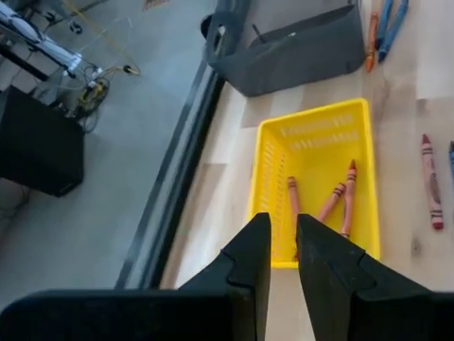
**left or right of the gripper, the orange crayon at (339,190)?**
Right

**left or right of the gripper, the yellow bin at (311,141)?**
Right

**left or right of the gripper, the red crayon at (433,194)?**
Right

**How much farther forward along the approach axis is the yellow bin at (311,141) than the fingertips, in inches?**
9.0 in

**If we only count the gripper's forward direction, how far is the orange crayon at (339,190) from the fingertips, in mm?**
184 mm

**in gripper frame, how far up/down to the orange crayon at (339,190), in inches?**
2.5 in down

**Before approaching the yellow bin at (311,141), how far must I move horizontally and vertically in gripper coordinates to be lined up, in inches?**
1.9 in right, then 1.0 in down

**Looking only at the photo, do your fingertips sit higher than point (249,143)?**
No

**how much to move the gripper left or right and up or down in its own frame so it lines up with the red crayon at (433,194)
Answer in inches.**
5.6 in right, then 2.1 in down

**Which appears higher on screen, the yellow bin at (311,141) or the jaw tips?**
The yellow bin at (311,141)

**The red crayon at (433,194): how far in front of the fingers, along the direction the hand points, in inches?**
5.7 in

